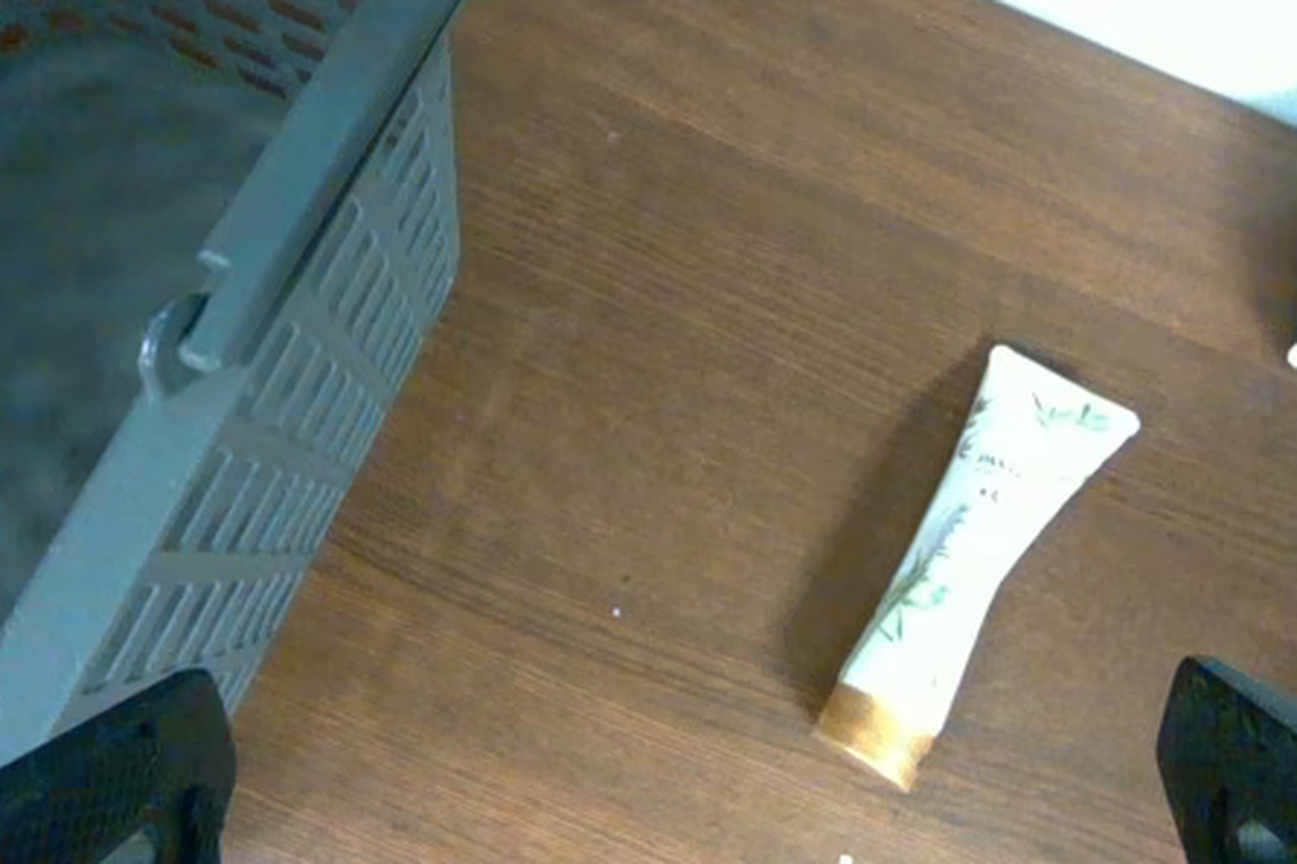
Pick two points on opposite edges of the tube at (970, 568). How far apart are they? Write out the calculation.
Actual span ≈ 21.0 cm
Edge pixels: (867, 767), (1069, 381)
Apparent span = sqrt((1069 - 867)^2 + (767 - 381)^2) = 436 px
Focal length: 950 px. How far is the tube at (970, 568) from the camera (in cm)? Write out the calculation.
Distance = focal length * actual span / apparent span = 950 * 21.0 / 436 = 45.8 cm
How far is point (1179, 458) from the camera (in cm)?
48.9
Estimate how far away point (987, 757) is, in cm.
44.6
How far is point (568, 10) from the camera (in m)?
0.514
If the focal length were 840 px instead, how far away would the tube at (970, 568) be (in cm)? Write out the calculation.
Distance = focal length * actual span / apparent span = 840 * 21.0 / 436 = 40.5 cm
